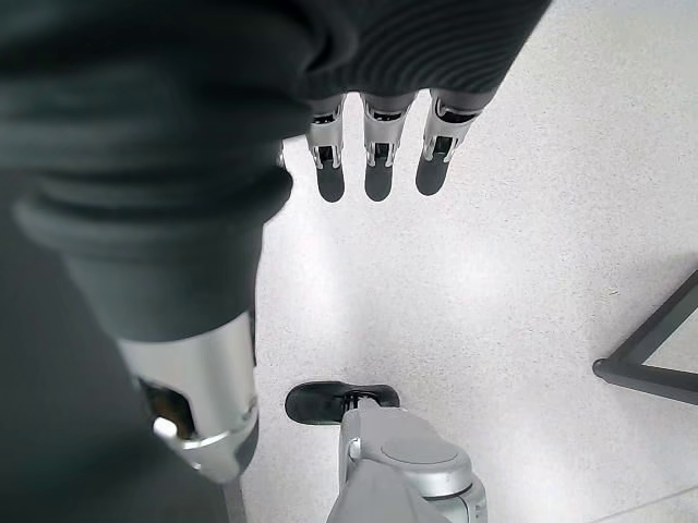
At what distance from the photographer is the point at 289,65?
0.06m

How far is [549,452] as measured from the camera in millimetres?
547

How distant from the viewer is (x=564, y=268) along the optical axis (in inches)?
22.79

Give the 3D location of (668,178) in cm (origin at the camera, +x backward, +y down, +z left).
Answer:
(-58.3, -17.2, -57.3)

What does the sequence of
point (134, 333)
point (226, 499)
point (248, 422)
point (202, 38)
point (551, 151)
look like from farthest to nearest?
point (551, 151) → point (226, 499) → point (248, 422) → point (134, 333) → point (202, 38)

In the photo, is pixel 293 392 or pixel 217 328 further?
pixel 293 392

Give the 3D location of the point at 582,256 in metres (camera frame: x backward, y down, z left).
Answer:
(-0.579, -0.037, -0.420)

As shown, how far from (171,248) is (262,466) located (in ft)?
1.92

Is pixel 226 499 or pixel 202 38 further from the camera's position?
pixel 226 499

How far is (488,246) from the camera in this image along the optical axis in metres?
0.59

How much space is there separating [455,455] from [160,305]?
259mm

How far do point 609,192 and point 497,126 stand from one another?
21.7 centimetres

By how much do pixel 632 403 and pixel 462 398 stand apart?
0.27 meters

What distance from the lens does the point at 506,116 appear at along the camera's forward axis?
615mm

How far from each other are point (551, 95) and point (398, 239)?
377 millimetres

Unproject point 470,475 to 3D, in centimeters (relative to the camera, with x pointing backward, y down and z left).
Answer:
(-24.7, 14.1, -9.9)

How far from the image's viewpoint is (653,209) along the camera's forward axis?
580mm

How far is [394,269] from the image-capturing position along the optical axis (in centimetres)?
58.7

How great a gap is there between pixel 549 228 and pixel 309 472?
1.853 feet

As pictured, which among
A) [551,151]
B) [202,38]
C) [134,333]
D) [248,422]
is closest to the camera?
[202,38]

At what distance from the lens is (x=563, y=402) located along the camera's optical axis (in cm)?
55.5

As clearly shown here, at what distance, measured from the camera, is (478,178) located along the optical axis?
23.78 inches

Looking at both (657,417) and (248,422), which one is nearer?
(248,422)
